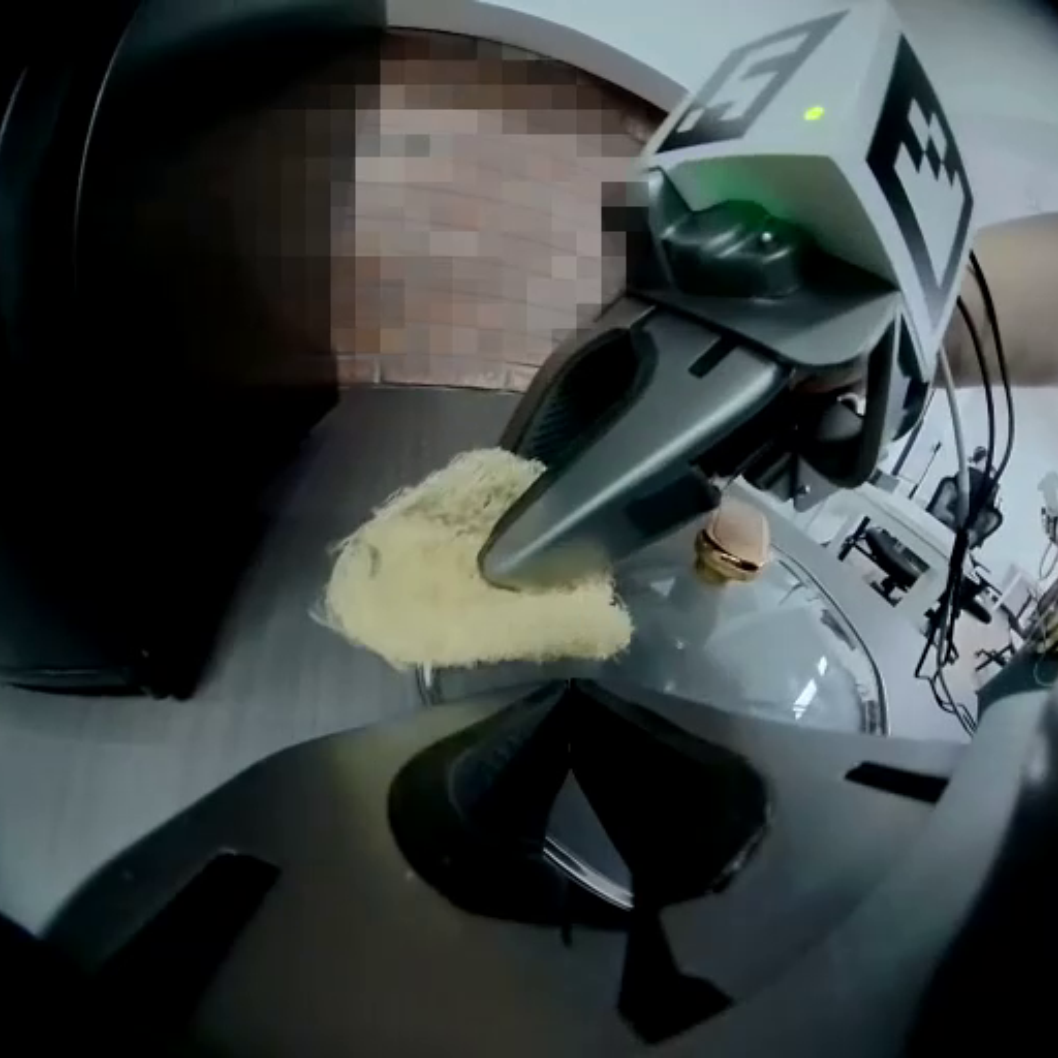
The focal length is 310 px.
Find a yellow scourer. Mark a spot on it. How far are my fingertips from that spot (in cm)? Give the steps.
Where the fingertips would meet: at (587, 668), depth ≈ 11.0 cm
Yellow scourer: at (410, 596), depth ≈ 9.9 cm
Ahead = object depth − fingertip depth = 9.9 − 11.0 = -1.1 cm
Right of the fingertips ≈ -6.1 cm
Down from the fingertips ≈ -2.9 cm
Straight-line distance = √(ahead² + right² + down²) = √((-1.1)² + (-6.1)² + (-2.9)²) = 6.8 cm
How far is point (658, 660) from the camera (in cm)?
15.7
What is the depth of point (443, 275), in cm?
44.3
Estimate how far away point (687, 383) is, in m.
0.084
